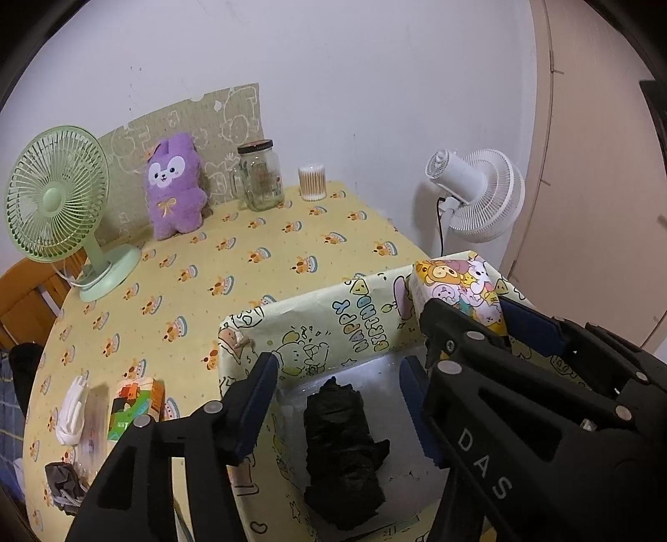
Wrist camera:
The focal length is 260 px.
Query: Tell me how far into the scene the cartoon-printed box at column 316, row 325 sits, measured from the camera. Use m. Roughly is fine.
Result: 0.16
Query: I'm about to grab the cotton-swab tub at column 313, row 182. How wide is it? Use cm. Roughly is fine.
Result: 5
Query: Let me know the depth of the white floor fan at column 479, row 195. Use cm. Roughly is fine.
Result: 56
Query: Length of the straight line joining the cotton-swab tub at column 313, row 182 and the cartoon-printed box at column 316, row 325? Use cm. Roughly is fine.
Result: 41
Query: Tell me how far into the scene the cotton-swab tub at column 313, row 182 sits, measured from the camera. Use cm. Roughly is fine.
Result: 49
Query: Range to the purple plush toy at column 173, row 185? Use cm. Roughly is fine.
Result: 39
